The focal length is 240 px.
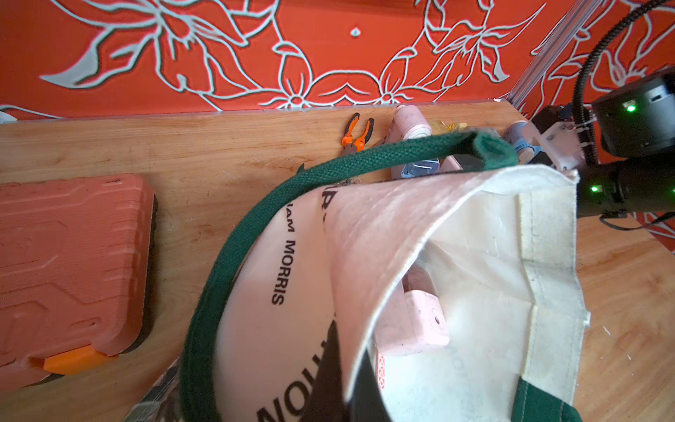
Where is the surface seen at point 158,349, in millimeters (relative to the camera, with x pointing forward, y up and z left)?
(245, -142, 190)

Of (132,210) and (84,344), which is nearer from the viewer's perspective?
(84,344)

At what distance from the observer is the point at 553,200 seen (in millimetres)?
166

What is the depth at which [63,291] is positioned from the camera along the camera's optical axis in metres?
0.212

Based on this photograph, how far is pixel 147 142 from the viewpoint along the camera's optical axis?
395 millimetres

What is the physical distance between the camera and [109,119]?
40.9 cm

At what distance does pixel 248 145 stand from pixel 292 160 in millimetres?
86

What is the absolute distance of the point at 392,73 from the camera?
549 mm

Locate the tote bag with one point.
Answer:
(474, 255)

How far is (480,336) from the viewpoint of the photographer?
0.730 ft

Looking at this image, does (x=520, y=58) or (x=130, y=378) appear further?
(x=520, y=58)

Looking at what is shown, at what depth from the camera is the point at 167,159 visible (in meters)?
0.381

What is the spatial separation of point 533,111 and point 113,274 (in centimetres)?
98.6

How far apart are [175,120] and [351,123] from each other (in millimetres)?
335

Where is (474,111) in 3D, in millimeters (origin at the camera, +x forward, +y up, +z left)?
(656, 241, -369)

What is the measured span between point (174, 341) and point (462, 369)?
0.954ft

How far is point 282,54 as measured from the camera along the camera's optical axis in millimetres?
446

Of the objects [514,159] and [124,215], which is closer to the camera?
[514,159]
